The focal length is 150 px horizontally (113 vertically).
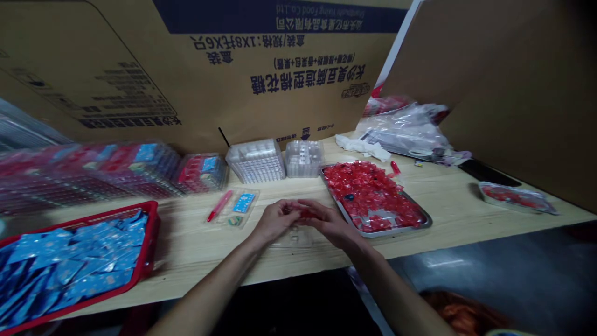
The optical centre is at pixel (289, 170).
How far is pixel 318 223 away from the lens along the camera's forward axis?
0.940 feet

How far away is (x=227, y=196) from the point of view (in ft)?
1.474

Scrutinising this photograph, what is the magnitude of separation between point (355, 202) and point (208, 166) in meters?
0.454

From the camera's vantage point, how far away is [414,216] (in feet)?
1.225

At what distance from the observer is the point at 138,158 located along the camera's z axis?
0.369 m

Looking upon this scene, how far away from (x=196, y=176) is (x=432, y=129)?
939mm

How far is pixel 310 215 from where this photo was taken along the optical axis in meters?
0.338

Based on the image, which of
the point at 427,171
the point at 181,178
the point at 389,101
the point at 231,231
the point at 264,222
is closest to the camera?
the point at 264,222

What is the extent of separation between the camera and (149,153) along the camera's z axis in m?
0.381

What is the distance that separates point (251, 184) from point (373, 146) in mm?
503

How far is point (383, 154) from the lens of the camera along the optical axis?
1.863ft

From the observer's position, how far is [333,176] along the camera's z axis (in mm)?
470

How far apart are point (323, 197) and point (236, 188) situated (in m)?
0.272

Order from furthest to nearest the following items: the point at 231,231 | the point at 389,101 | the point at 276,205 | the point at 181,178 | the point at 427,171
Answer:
the point at 389,101
the point at 427,171
the point at 181,178
the point at 231,231
the point at 276,205

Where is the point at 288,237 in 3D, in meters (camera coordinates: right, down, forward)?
(-0.002, 0.212, 0.354)

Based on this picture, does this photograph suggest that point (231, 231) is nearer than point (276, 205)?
No

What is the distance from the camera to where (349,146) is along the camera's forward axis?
2.042 feet

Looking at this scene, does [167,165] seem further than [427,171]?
No

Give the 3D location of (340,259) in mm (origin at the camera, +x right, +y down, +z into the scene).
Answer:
(106, 249, 310)

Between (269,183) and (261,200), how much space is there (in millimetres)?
91

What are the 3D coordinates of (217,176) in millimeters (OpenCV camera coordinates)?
(-221, 25, 455)

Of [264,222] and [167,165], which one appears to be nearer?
[264,222]

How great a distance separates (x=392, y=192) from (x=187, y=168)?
0.611m
